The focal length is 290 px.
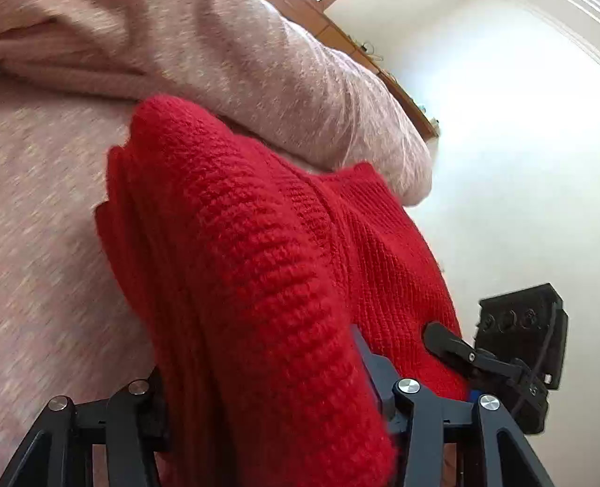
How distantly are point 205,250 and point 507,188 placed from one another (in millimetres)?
1948

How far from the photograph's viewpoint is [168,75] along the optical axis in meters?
0.22

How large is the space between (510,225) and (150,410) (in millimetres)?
1908

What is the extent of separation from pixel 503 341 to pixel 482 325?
0.138 ft

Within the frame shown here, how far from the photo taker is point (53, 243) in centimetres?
15.3

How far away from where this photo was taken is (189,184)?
7.8 centimetres

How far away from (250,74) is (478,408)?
0.34m

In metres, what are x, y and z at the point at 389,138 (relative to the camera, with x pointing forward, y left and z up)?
(0.598, -0.204, 0.235)

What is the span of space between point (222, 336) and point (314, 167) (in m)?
0.45

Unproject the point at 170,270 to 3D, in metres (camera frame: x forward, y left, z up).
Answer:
(0.082, 0.039, -0.008)

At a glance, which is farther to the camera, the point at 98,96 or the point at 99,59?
the point at 98,96

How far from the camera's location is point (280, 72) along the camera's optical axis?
0.971ft

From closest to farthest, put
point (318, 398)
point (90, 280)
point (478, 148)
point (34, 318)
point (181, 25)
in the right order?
point (318, 398) → point (34, 318) → point (90, 280) → point (181, 25) → point (478, 148)

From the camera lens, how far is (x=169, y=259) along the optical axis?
8.2 centimetres

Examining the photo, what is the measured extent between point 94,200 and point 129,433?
20.9 centimetres

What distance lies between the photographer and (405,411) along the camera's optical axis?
73 millimetres

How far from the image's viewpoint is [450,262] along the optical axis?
1682mm

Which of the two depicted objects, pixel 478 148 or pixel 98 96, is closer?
pixel 98 96

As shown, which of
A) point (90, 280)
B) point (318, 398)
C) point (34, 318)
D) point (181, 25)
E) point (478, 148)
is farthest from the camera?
point (478, 148)

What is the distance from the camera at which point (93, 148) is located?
212mm

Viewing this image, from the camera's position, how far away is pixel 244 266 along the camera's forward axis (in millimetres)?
72

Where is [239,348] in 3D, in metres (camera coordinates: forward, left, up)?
(0.068, 0.015, -0.026)

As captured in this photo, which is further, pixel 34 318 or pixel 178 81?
pixel 178 81
